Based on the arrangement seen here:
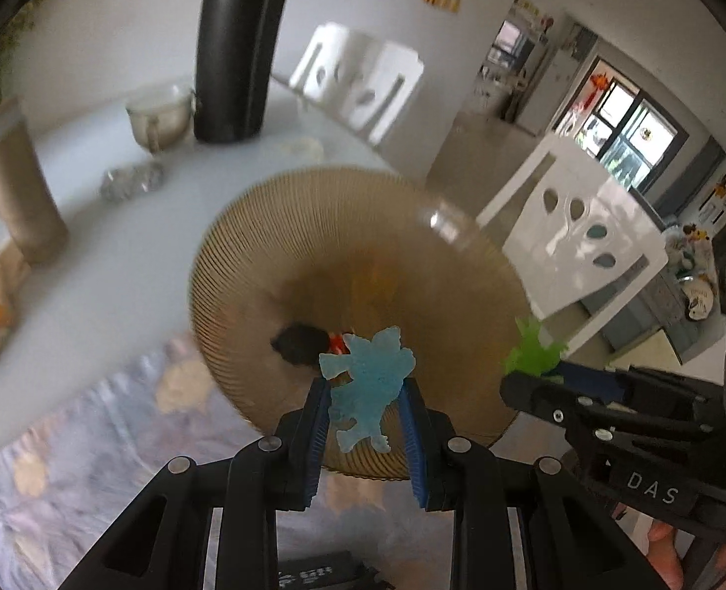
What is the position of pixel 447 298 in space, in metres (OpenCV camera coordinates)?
(0.083, 0.003, 0.290)

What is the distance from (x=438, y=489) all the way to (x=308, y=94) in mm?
808

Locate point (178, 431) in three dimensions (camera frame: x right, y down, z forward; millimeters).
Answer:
(-133, 96, 173)

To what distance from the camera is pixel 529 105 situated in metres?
3.612

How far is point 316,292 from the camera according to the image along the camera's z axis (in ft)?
0.887

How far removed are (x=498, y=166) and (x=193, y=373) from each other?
3.160m

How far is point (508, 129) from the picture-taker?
3828mm

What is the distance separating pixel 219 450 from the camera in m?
0.176

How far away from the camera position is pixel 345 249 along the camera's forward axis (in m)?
0.296

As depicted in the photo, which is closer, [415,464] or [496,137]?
[415,464]

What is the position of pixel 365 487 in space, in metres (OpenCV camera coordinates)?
(0.002, 0.140, 0.190)

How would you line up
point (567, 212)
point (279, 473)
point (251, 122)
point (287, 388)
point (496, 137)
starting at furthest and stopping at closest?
point (496, 137) > point (567, 212) > point (251, 122) > point (287, 388) > point (279, 473)

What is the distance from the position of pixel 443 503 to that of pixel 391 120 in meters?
0.602

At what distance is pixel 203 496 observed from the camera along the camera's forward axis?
0.058 m

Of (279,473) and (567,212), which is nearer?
(279,473)

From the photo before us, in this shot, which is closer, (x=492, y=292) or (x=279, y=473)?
(x=279, y=473)

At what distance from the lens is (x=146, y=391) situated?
179mm

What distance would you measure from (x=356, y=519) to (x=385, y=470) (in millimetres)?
77

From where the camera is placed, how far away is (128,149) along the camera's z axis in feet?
1.080

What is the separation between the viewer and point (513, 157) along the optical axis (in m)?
3.018

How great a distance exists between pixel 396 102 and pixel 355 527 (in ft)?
2.089

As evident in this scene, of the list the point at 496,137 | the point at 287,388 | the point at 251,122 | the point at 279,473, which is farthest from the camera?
the point at 496,137

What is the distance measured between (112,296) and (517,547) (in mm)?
437
